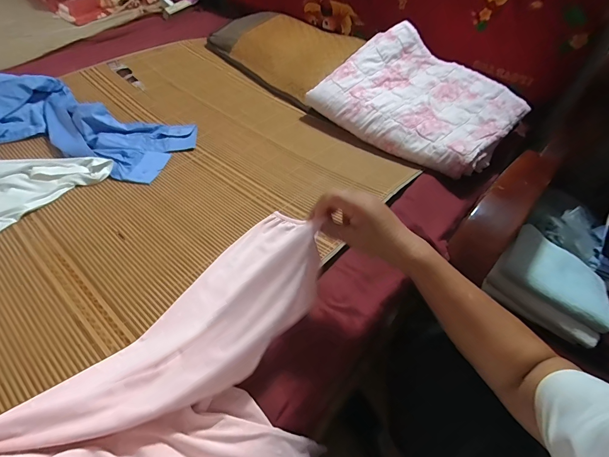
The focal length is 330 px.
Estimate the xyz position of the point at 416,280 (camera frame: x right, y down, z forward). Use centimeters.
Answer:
(14.1, 6.5, 42.0)

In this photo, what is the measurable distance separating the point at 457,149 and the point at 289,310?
1.685 ft

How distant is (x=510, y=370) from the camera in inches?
15.09

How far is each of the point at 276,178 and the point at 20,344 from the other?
1.672ft

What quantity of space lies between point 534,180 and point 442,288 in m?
0.347

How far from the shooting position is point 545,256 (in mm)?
652

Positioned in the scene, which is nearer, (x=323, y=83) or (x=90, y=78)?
(x=323, y=83)

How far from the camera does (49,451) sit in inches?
13.16

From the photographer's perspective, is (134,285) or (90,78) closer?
(134,285)

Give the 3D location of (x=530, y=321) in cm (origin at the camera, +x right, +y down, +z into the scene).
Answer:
(44.4, 18.2, 65.2)

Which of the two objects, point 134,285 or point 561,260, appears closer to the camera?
point 134,285

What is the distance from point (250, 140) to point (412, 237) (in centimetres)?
55.4

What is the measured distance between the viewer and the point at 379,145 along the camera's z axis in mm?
791

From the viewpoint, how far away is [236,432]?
0.387 metres

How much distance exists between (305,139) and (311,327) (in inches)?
19.81

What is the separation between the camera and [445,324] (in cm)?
42.1

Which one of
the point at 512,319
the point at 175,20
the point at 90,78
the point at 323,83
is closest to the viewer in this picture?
the point at 512,319

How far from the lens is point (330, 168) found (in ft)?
2.458

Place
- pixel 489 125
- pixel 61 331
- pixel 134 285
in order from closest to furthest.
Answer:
1. pixel 61 331
2. pixel 134 285
3. pixel 489 125

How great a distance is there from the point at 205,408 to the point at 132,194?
18.42 inches

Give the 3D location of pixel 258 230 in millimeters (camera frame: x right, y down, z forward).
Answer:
(-85, 4, 614)

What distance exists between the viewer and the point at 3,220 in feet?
1.996

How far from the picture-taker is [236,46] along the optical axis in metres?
1.126
